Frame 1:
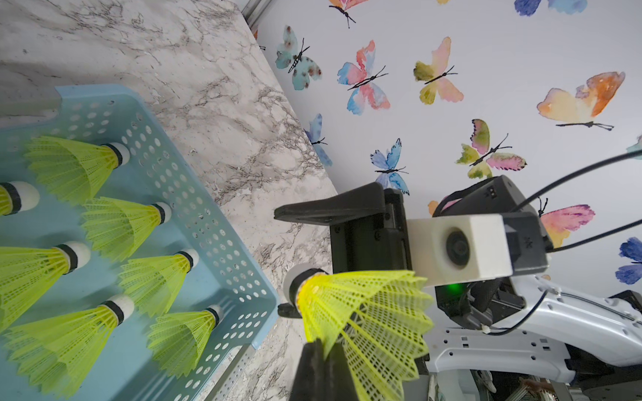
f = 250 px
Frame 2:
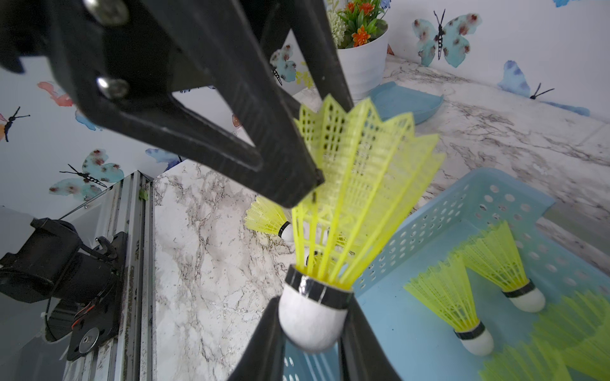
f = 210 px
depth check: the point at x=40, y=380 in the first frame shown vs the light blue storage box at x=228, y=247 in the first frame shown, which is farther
the light blue storage box at x=228, y=247 in the first frame shown
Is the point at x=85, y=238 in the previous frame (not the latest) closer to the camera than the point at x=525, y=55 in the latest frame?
yes
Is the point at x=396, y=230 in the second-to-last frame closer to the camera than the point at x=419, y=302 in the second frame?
yes
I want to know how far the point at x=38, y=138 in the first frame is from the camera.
230 millimetres
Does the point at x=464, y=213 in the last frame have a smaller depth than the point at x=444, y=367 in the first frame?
yes
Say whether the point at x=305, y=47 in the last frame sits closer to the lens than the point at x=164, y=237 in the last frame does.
yes
